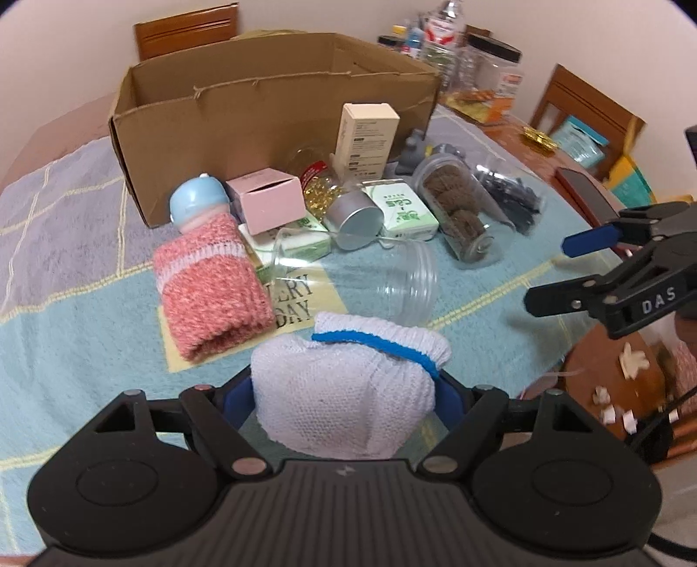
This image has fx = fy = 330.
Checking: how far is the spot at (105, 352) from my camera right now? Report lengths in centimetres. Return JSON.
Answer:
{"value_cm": 16.8}
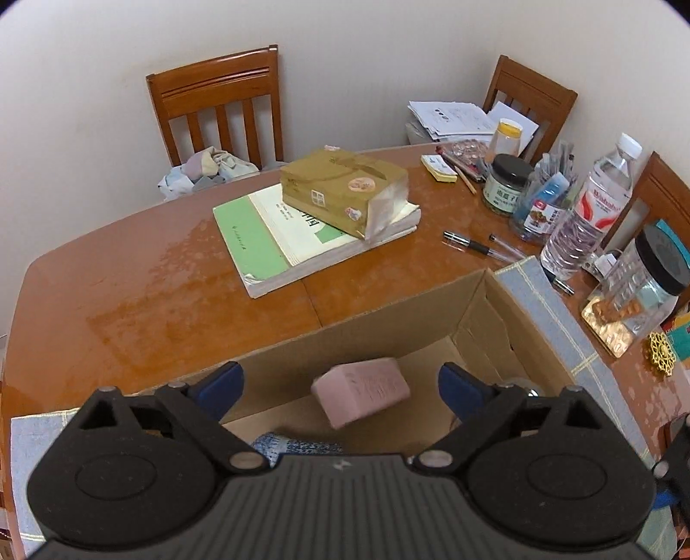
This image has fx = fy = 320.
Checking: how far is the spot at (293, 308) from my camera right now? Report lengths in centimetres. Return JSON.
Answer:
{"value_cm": 33.8}
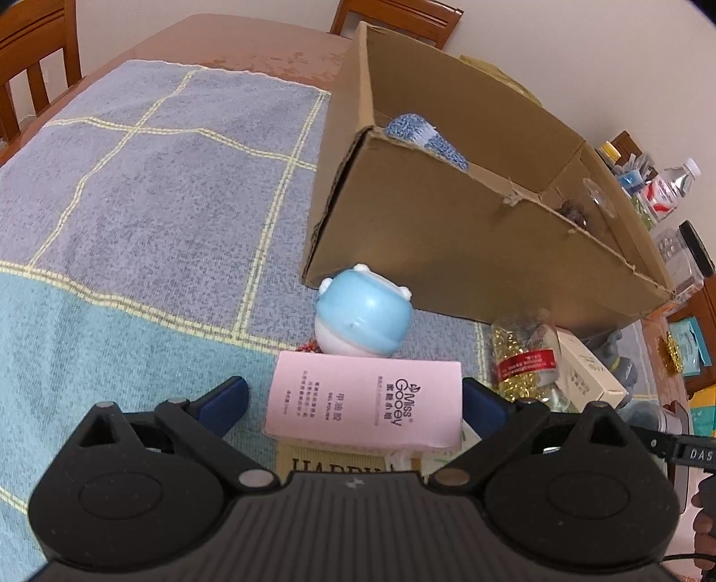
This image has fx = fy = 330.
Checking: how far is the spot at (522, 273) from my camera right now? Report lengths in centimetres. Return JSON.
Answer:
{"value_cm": 16.1}
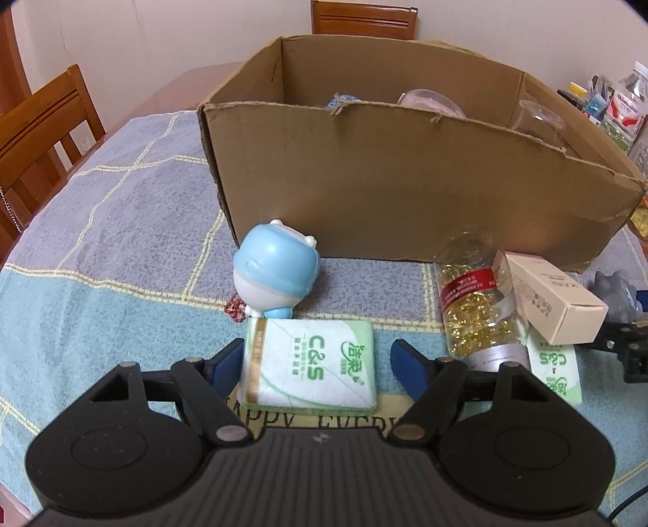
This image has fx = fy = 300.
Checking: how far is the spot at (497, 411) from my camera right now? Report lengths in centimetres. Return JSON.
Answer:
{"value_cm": 6.1}
